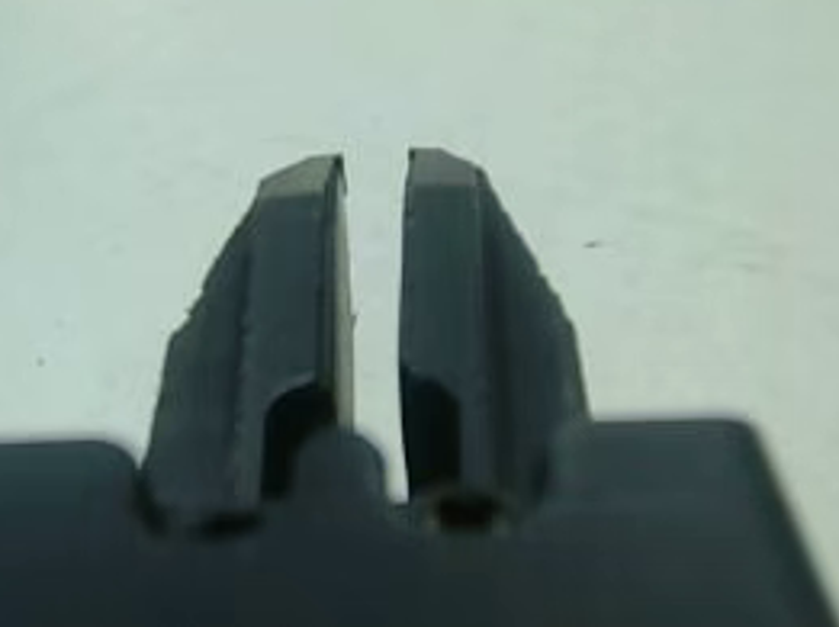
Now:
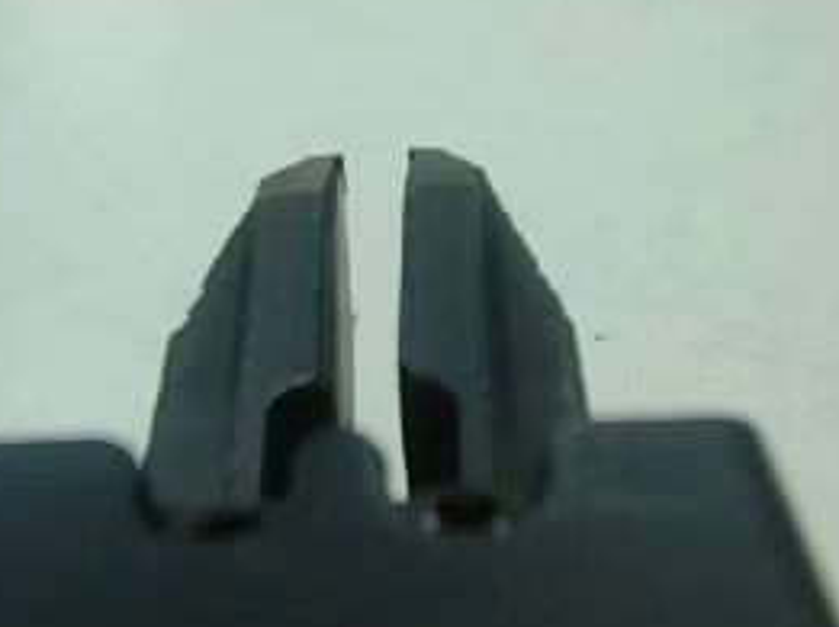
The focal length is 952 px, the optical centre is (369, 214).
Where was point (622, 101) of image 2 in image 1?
[641, 8]
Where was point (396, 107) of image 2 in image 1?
[406, 8]
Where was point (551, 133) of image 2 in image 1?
[565, 38]
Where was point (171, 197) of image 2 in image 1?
[169, 92]
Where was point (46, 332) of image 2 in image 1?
[36, 222]
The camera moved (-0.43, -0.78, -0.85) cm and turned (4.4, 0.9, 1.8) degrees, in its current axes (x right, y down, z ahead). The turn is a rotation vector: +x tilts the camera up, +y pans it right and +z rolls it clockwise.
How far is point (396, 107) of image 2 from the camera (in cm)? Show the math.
Same point in image 1: (406, 8)
Lens distortion: small
With the camera's turn undone = (406, 8) rotated by (-4.4, -0.9, -1.8) degrees = (385, 83)
Disparity in y = 83 − 107 = -24 px
Pixels from centre = 83 − 214 = -131 px
Depth = (focal length × move down − pixels from centre × move ahead) ÷ disparity = (952 × (-0.78) − (-131) × (-0.85)) ÷ (-24) = (-742.56 − 111.35) ÷ (-24) = -853.91 ÷ (-24) = 35.6 cm
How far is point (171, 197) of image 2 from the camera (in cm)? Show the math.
Same point in image 1: (169, 92)
Lens distortion: small
With the camera's turn undone = (169, 92) rotated by (-4.4, -0.9, -1.8) degrees = (152, 172)
Disparity in y = 172 − 197 = -25 px
Pixels from centre = 172 − 214 = -42 px
Depth = (focal length × move down − pixels from centre × move ahead) ÷ disparity = (952 × (-0.78) − (-42) × (-0.85)) ÷ (-25) = (-742.56 − 35.7) ÷ (-25) = -778.26 ÷ (-25) = 31.1 cm
